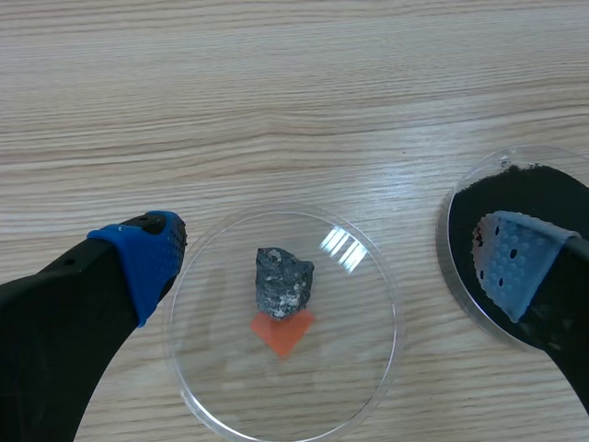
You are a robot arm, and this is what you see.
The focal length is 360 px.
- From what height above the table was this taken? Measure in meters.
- about 0.153 meters
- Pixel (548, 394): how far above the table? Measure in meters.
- about 0.000 meters
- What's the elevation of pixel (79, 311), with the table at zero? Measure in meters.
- about 0.079 meters
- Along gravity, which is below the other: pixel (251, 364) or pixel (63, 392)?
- pixel (251, 364)
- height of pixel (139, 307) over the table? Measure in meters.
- about 0.059 meters
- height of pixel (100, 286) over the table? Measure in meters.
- about 0.075 meters
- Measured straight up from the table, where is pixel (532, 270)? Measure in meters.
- about 0.070 meters
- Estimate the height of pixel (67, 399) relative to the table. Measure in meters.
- about 0.076 meters
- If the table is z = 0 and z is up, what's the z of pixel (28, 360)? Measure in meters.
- about 0.088 meters
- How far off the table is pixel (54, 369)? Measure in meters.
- about 0.082 meters
